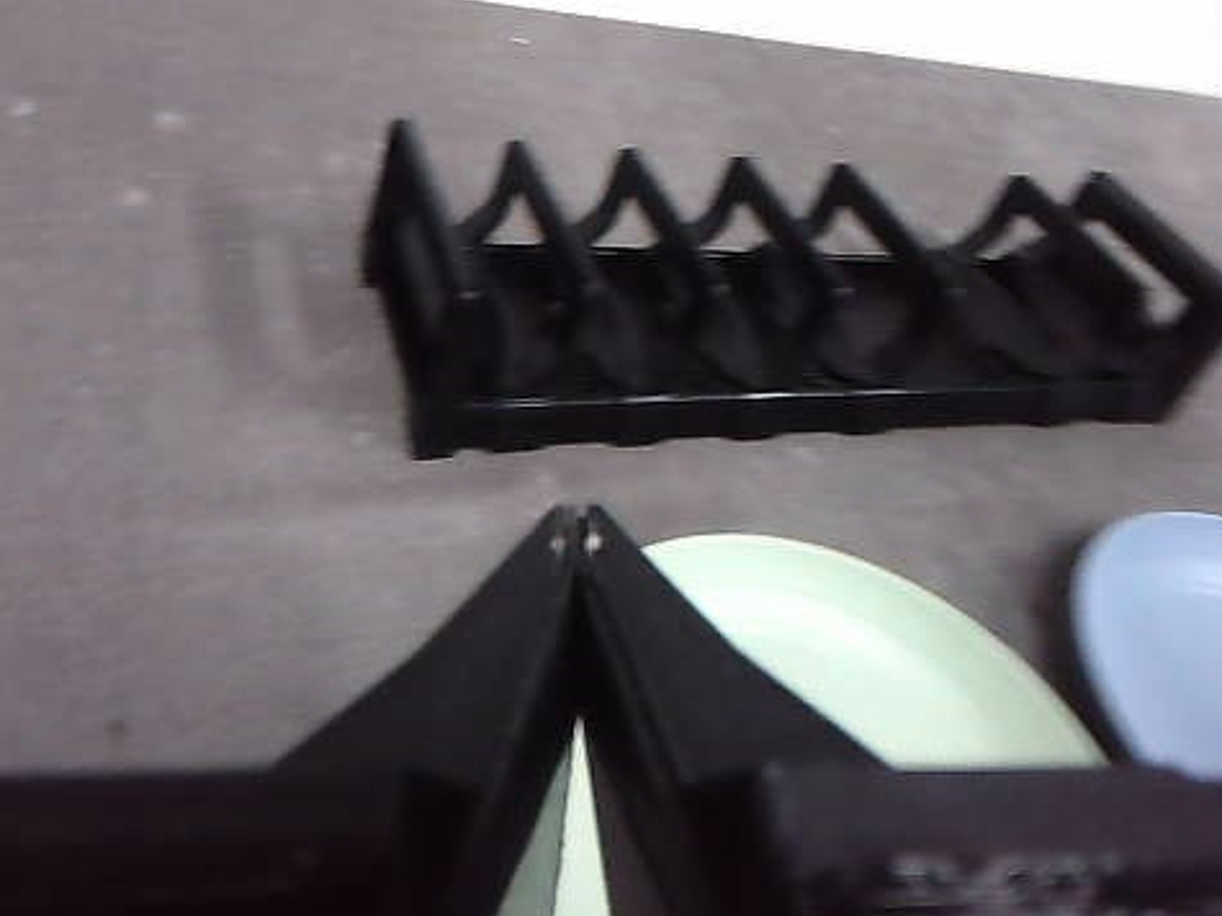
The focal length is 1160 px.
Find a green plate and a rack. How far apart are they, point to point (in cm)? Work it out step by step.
Green plate: pixel (865, 680), depth ≈ 40.0 cm
Rack: pixel (788, 312), depth ≈ 50.3 cm
Difference across the image ≈ 12.6 cm
Depth difference = 50.3 - 40.0 = 10.3 cm
Total distance = √(difference across the image² + depth difference²) = √(12.6² + 10.3²) = 16.3 cm
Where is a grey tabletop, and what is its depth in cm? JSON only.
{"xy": [45, 361], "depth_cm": 42.2}
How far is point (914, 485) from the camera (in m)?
0.502
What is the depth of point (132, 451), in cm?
40.0
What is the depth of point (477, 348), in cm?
44.8
